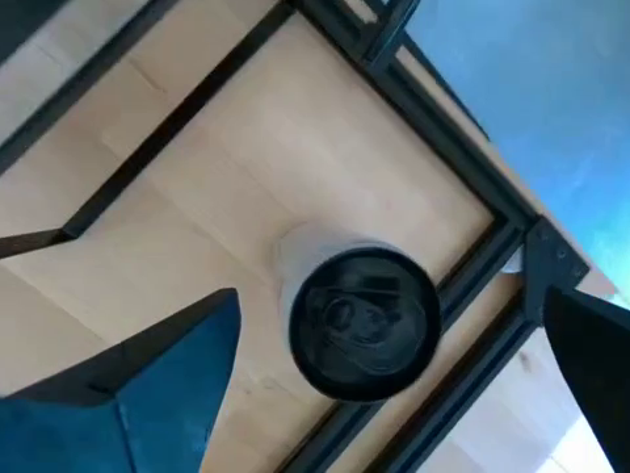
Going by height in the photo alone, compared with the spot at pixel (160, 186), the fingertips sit lower.
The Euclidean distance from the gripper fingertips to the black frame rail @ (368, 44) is 22 centimetres.
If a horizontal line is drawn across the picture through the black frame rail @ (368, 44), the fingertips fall below it.
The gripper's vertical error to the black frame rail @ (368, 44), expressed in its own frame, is 8 centimetres up.
